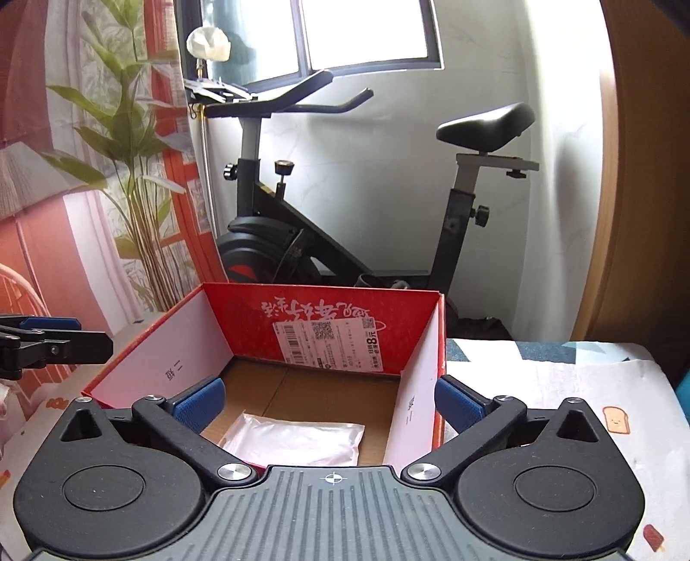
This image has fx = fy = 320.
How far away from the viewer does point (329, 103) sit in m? 0.922 meters.
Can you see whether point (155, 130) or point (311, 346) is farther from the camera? Point (155, 130).
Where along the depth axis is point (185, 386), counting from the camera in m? 0.355 meters.
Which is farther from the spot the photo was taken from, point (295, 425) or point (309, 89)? Point (309, 89).
